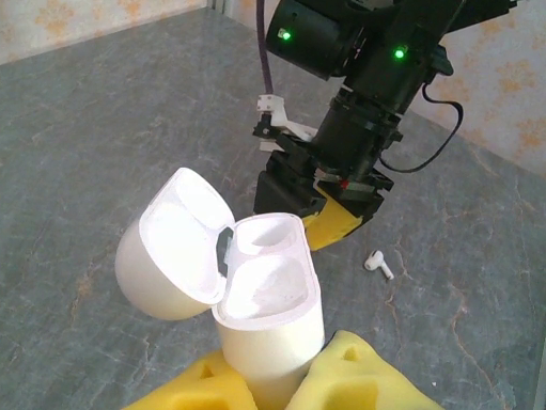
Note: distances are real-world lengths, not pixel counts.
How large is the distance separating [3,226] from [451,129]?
66.9cm

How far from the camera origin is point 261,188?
362mm

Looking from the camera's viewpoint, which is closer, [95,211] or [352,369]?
[352,369]

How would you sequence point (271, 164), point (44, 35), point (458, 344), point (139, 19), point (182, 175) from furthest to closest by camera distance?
point (139, 19) > point (44, 35) > point (458, 344) > point (271, 164) > point (182, 175)

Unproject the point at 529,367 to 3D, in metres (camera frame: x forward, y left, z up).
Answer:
(0.388, -0.240, -0.152)

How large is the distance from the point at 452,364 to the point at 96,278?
1.057 feet

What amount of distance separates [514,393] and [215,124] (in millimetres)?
436

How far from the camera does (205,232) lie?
9.4 centimetres

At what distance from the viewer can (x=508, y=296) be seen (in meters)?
0.45

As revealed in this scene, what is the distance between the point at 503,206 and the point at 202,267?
576 mm

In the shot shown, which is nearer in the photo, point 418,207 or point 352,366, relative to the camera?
point 352,366

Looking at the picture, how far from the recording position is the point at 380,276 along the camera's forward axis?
1.405ft

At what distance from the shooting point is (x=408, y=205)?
51.7 cm

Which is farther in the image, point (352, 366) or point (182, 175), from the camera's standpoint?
point (182, 175)

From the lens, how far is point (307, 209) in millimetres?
330

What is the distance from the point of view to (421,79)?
31.8cm

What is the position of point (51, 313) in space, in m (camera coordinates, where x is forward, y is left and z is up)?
(0.326, 0.174, -0.085)

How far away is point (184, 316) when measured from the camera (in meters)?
0.08

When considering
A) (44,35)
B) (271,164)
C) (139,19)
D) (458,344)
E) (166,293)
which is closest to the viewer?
(166,293)

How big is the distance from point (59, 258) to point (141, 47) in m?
0.41

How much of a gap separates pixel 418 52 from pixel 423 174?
310mm

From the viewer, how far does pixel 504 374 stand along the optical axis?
1.238ft

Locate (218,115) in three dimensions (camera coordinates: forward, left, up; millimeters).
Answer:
(565, 73, 119)
